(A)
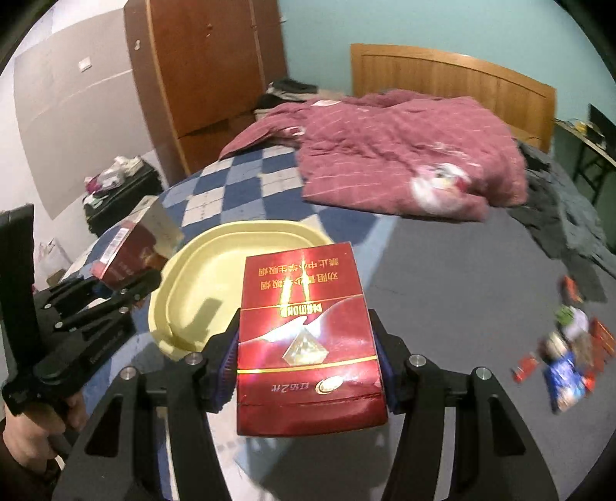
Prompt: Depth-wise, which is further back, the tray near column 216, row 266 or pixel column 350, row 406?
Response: The tray near column 216, row 266.

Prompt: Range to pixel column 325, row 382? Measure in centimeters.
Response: Approximately 7.9 cm.

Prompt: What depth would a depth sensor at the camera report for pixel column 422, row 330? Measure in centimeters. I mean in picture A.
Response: Approximately 26.1 cm.

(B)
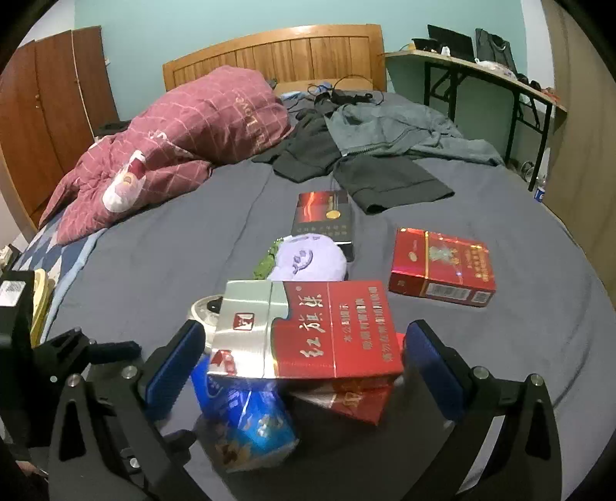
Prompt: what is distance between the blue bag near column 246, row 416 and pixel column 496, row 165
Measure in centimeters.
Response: Approximately 52.5 cm.

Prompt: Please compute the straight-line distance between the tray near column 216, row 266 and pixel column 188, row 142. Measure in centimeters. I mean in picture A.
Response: Approximately 116.3 cm.

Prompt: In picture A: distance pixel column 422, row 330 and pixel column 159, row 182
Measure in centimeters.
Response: Approximately 139.4 cm.

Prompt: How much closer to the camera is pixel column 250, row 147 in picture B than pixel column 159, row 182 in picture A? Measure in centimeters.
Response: 68.9 cm.

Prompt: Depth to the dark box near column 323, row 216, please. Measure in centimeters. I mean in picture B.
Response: Approximately 22.0 cm.

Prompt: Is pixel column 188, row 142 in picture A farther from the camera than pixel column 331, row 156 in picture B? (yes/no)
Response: Yes.

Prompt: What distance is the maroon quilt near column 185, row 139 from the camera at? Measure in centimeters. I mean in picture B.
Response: Approximately 33.8 cm.

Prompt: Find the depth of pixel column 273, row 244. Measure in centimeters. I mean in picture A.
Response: Approximately 38.6 cm.

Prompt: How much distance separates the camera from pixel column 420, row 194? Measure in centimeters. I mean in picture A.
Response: Approximately 37.9 cm.

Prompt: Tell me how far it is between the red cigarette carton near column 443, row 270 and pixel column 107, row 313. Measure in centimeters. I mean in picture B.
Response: Approximately 33.3 cm.

